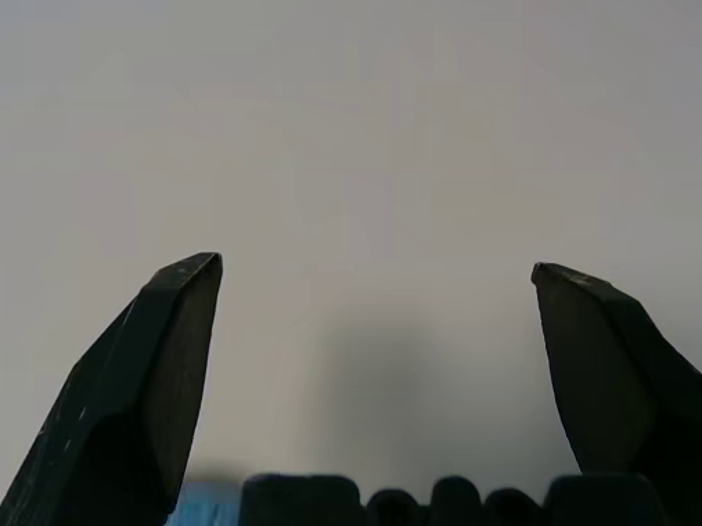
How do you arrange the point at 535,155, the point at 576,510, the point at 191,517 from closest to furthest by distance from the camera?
the point at 576,510 < the point at 191,517 < the point at 535,155

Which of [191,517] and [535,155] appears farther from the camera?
[535,155]

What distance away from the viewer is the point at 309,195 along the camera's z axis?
219 mm

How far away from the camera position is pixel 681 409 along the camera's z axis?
78mm

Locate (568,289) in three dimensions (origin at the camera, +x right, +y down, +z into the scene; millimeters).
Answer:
(43, 5, 108)

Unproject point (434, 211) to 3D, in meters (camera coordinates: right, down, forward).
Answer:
(0.031, -0.020, 0.206)

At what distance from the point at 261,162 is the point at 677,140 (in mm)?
163

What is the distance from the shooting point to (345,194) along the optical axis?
0.216 m

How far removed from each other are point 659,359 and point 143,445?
0.260ft

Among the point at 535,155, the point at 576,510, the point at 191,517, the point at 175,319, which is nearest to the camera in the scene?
the point at 576,510

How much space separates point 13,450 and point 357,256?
0.136 metres

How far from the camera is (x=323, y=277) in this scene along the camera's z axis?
0.653 feet

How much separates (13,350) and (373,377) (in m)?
0.137

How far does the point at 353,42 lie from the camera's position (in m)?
0.262

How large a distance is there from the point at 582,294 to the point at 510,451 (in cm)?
7.5

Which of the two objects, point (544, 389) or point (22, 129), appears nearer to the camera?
point (544, 389)

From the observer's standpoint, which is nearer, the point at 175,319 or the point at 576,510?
the point at 576,510

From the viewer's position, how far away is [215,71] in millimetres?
267

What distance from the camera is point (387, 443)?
167 mm

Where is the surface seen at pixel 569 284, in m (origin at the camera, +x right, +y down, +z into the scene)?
(0.043, 0.004, 0.108)

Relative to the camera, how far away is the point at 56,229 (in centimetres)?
23.1

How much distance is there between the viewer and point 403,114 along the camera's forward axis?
23.3 cm

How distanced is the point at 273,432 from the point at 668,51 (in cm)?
22.0
